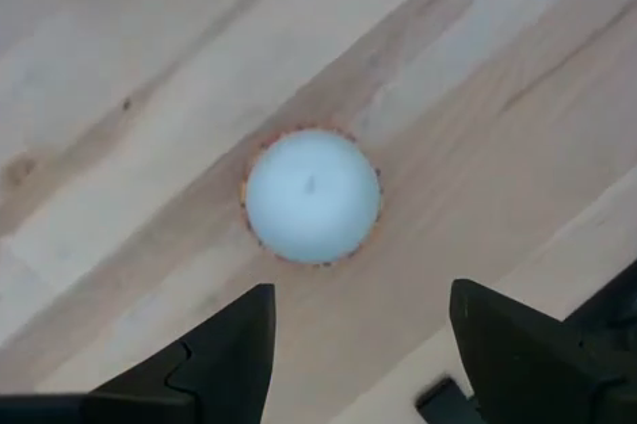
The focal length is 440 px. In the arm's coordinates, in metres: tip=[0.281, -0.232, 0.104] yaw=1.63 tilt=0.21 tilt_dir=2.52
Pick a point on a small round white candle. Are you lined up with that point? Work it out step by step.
Small round white candle: at (311, 203)
Where the gripper would land: (318, 230)
Gap right in the image ~ -0.002 m
Gap up in the image ~ 0.012 m
Image right, in the arm's axes = (cos(yaw), sin(yaw)) = (cos(1.63), sin(1.63)) = (-0.059, 0.998)
Image up, in the arm's axes = (-sin(yaw), cos(yaw)) = (-0.998, -0.059)
Move = gap right * image right + gap up * image up = -0.002 * (-0.059, 0.998) + 0.012 * (-0.998, -0.059) = (-0.012, -0.003) m
Goal = tip + move = (0.281, -0.232) + (-0.012, -0.003) = (0.269, -0.235) m
Distance to move = sqrt((-0.012)**2 + (-0.003)**2) = 0.012 m
Lined up (within 0.02 m)? 0.012 < 0.02, so yes
